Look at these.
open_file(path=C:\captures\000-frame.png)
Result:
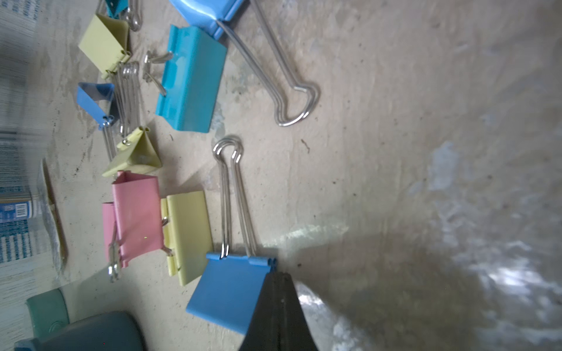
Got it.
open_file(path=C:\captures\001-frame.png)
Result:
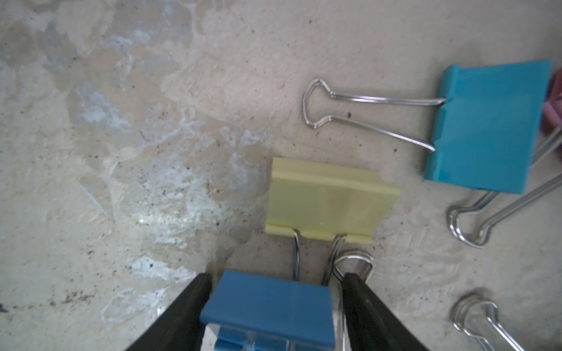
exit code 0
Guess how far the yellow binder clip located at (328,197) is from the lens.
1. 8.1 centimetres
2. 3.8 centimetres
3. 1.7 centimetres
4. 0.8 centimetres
1. 8.1 centimetres
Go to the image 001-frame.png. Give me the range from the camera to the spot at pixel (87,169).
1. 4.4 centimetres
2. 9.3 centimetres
2. 9.3 centimetres
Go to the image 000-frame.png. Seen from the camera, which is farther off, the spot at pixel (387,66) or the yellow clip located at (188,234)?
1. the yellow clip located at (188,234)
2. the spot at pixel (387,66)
1. the yellow clip located at (188,234)
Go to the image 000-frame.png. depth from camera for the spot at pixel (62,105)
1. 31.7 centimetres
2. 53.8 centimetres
1. 31.7 centimetres
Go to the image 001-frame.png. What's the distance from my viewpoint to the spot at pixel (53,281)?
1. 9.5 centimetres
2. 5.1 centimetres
1. 9.5 centimetres
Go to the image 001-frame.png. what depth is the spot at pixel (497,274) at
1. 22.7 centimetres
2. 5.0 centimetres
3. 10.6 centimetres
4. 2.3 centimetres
3. 10.6 centimetres
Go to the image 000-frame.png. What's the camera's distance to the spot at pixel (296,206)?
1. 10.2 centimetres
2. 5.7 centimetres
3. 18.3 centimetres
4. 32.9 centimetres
1. 10.2 centimetres
